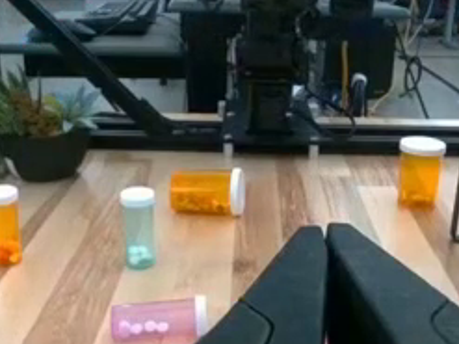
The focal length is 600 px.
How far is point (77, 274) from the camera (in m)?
0.504
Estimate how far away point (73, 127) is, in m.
0.685
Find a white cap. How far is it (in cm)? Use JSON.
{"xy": [2, 194], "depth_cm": 50.3}
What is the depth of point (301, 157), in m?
0.782
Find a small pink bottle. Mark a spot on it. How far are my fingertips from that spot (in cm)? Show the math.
Where the fingertips would meet: pixel (327, 250), depth ≈ 10.9 cm
Small pink bottle: pixel (162, 318), depth ≈ 42.8 cm
Ahead = object depth - fingertip depth = 42.8 - 10.9 = 31.9 cm
Right of the fingertips ≈ -8.6 cm
Down from the fingertips ≈ 10.3 cm
Distance = √(ahead² + right² + down²) = √(31.9² + (-8.6)² + 10.3²) = 34.6 cm
